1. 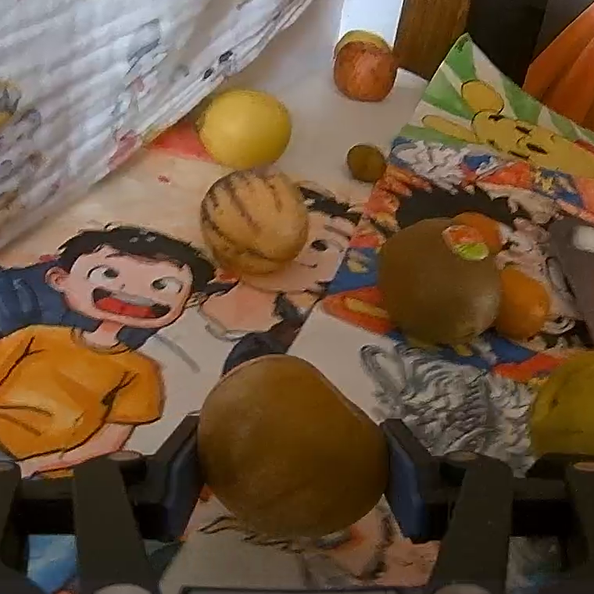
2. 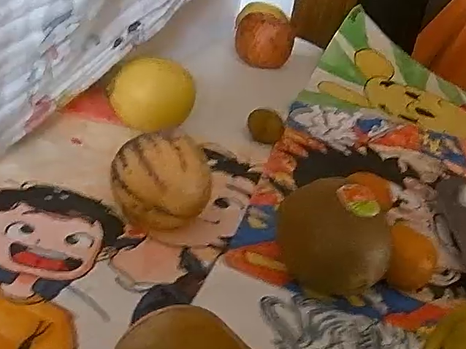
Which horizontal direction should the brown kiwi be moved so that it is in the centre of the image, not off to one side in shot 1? left
